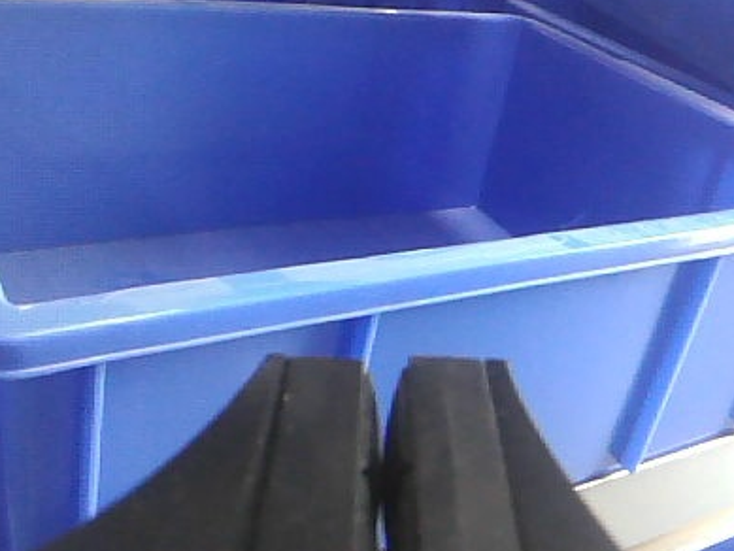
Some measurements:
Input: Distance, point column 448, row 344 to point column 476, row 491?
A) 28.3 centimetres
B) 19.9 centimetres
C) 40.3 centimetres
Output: A
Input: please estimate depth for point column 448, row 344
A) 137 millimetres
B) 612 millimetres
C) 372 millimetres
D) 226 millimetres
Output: C
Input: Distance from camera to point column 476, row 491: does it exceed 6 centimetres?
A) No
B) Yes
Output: B
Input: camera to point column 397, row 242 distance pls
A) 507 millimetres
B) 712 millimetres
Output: B
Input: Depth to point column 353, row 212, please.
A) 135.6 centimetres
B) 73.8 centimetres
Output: B
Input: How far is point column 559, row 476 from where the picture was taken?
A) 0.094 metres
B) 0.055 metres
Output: A
